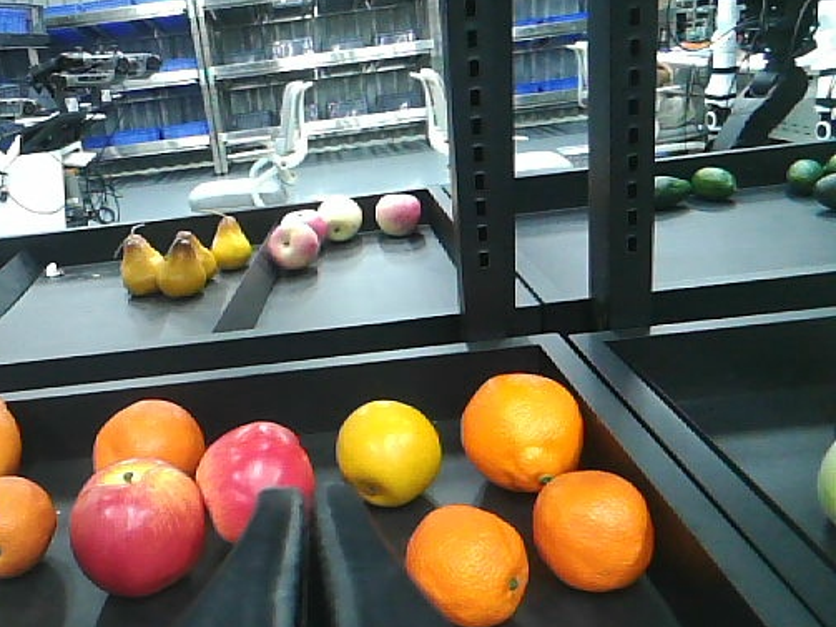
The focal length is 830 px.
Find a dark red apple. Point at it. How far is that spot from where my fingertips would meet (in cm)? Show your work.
Where the fingertips would meet: pixel (307, 554), depth ≈ 12.0 cm
Dark red apple: pixel (261, 454), depth ≈ 59.7 cm
Ahead = object depth - fingertip depth = 59.7 - 12.0 = 47.7 cm
Right of the fingertips ≈ -3.2 cm
Down from the fingertips ≈ 4.8 cm
Distance = sqrt(ahead^2 + right^2 + down^2) = sqrt(47.7^2 + (-3.2)^2 + 4.8^2) = 48.0 cm
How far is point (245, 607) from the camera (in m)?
0.085
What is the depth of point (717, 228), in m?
1.269
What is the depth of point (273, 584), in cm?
9.0
